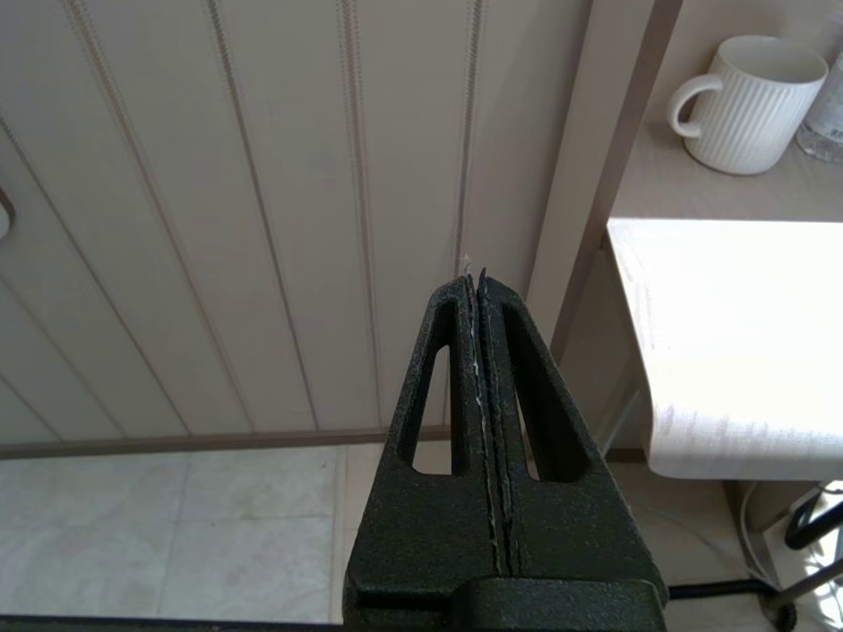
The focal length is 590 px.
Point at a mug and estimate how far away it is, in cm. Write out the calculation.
Location: (762, 82)
Opposite edges: (704, 163), (779, 39)
Apparent size = √((779 - 704)² + (163 - 39)²) = 145 px
Physical size ≈ 12.6 cm
Depth = focal length × physical size / apparent size = 590 × 12.6 / 145 = 51.3 cm
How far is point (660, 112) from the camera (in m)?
0.599
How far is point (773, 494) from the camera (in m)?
1.041
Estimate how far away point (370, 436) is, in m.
1.171
